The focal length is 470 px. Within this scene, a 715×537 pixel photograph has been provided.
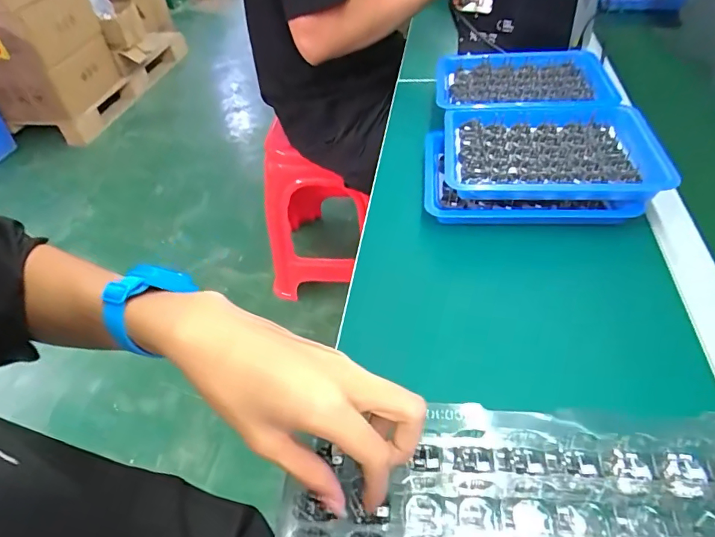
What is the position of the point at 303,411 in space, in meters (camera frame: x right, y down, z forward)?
(-0.028, 0.074, 0.242)

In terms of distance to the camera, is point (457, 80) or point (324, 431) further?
point (457, 80)

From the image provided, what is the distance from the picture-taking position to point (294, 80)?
0.84m

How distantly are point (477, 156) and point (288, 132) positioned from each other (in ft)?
1.81

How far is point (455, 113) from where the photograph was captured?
1.816ft

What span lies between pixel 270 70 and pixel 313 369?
75.5 centimetres

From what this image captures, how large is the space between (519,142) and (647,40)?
2.183ft

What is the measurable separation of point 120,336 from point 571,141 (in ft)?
1.57

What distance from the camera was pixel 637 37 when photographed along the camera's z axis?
36.05 inches

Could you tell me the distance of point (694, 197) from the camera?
949 mm

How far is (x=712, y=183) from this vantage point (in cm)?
92.8

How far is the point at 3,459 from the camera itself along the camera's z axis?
0.697 feet

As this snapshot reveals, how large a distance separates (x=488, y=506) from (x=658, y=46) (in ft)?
3.49

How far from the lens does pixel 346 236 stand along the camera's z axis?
1.46m

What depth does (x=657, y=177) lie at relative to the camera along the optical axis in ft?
1.42

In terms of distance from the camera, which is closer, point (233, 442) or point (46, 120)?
point (233, 442)

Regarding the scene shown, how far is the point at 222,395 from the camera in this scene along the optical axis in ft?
0.83

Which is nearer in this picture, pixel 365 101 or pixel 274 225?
pixel 365 101

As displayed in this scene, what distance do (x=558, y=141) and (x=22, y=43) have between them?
2093mm

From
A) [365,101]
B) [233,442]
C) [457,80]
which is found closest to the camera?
[457,80]

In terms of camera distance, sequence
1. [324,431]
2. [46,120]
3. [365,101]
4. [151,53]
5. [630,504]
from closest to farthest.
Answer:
[324,431] → [630,504] → [365,101] → [46,120] → [151,53]

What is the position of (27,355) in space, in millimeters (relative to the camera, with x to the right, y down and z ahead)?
(-265, 70, 373)

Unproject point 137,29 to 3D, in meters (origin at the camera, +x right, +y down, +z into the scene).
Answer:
(-1.060, -1.150, 2.242)
